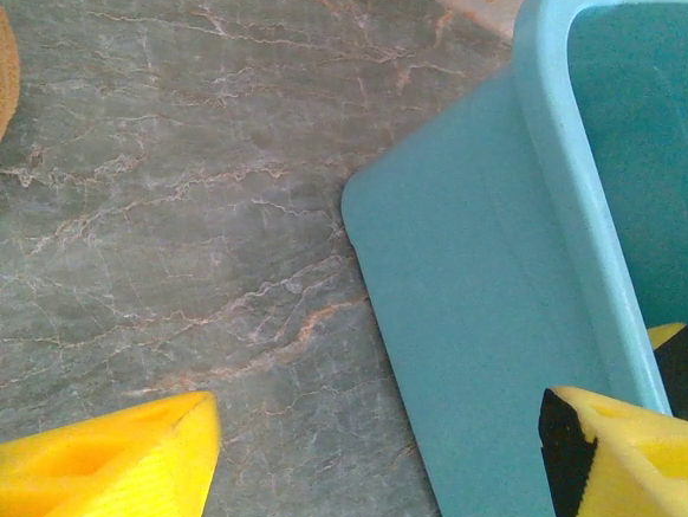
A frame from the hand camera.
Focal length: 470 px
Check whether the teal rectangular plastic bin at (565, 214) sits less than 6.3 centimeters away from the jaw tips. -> No
